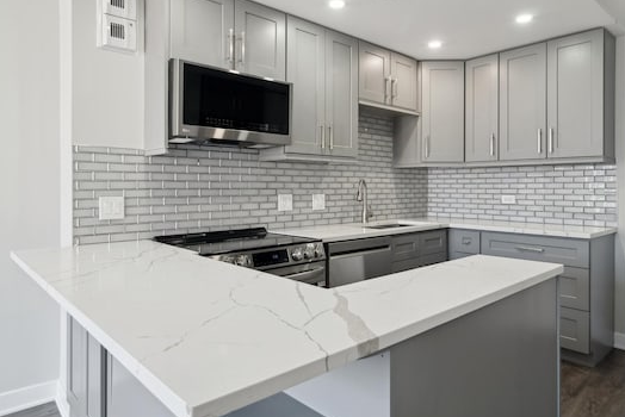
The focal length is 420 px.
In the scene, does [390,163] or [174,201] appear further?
[390,163]

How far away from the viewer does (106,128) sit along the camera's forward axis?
8.15 ft

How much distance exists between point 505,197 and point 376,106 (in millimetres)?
1545

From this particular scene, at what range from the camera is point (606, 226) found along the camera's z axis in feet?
10.9

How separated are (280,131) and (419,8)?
48.7 inches

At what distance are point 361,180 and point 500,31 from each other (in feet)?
5.39

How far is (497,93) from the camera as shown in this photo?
362 cm

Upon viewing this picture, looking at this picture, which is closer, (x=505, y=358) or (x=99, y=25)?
(x=505, y=358)

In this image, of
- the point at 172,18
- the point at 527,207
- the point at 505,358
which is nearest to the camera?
the point at 505,358

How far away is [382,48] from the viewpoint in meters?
3.53

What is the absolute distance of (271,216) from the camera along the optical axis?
10.5 ft

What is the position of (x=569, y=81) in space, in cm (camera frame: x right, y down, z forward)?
(201, -99, 319)

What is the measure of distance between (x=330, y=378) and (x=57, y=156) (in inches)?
96.4

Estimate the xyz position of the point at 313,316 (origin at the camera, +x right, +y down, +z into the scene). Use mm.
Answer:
(3, 242, 965)

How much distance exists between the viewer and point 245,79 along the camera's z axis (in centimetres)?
259

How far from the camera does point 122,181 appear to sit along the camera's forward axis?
2.54 metres

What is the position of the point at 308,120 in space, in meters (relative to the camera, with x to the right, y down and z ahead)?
(-0.03, -0.63, 3.00)

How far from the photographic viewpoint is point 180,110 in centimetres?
233

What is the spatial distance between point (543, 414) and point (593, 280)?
1.87 m

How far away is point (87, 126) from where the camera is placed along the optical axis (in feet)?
7.92

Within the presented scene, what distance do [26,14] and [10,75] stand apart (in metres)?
0.39

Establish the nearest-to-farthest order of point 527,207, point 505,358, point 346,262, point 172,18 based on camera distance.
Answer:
1. point 505,358
2. point 172,18
3. point 346,262
4. point 527,207
